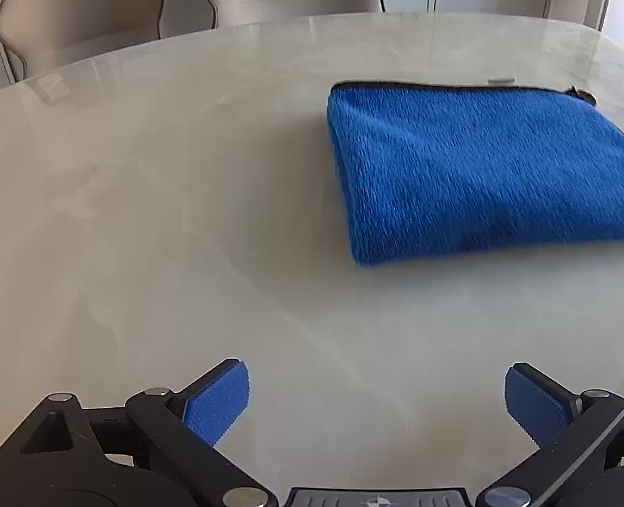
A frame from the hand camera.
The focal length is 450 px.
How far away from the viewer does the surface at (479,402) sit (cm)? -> 16.1 centimeters or so.
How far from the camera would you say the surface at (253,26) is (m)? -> About 0.454 meters from the camera.
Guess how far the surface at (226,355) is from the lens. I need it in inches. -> 7.3 inches.
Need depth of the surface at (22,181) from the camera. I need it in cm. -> Close to 29.2 centimeters.
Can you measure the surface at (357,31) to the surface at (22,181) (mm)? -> Approximately 345 millimeters.
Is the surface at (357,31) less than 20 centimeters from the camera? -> No.
